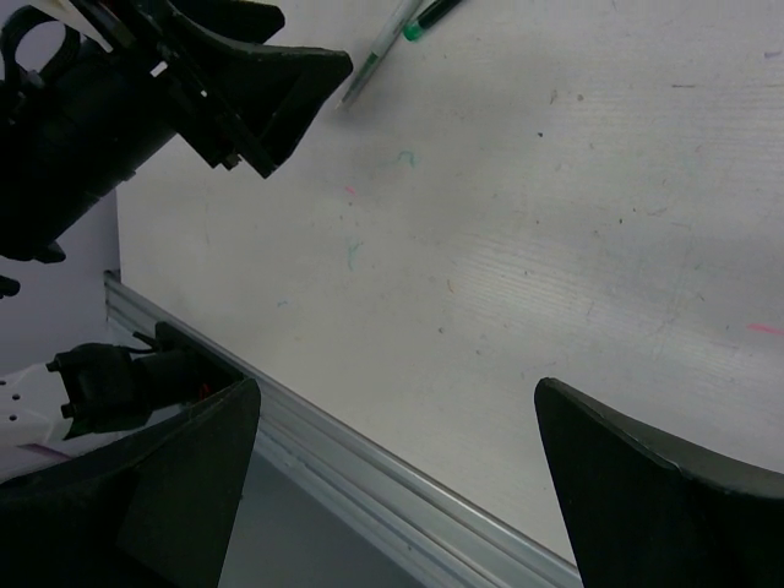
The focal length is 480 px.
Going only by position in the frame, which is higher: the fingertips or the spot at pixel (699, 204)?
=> the spot at pixel (699, 204)
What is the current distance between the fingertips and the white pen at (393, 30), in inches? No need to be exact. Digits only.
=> 10
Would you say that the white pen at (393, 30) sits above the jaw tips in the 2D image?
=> yes
